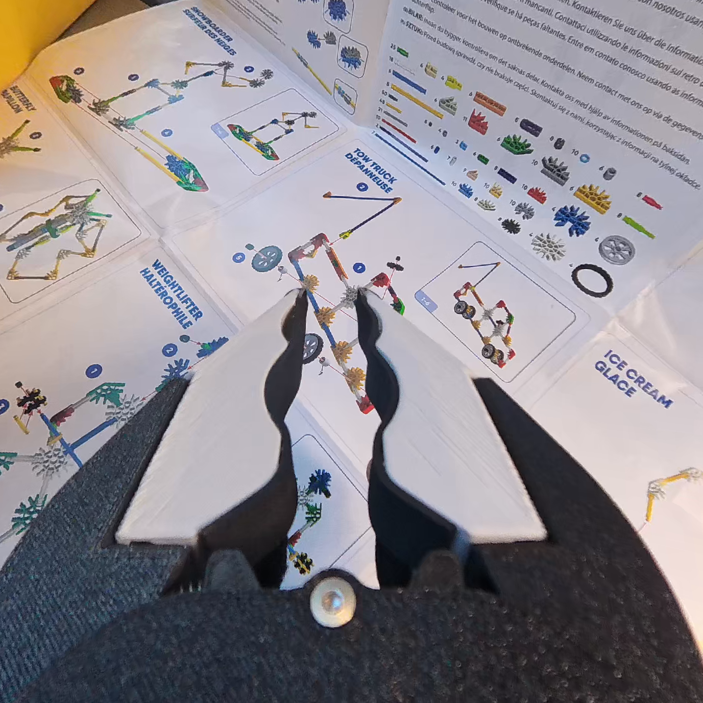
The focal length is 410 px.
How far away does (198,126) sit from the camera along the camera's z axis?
257mm

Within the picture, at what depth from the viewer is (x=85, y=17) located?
0.992 ft

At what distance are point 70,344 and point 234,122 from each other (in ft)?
0.56

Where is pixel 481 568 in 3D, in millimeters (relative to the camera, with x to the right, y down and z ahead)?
(19, 32, 64)

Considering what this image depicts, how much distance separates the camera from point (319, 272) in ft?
0.72

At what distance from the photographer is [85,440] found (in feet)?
0.56

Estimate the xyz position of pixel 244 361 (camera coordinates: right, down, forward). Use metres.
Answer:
(-0.026, 0.002, 0.099)

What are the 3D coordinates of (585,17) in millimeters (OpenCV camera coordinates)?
(96, -138, 169)

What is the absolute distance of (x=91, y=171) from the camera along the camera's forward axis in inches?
9.20

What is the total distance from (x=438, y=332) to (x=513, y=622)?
165mm

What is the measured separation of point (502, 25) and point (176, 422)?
0.23m

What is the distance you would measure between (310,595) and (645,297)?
0.742ft

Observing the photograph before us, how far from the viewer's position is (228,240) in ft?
0.73

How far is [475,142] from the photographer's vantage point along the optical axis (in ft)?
0.74

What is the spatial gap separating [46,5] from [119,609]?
388 millimetres

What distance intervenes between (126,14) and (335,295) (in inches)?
11.74

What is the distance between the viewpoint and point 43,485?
0.16 m

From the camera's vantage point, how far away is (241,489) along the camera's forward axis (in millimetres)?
70
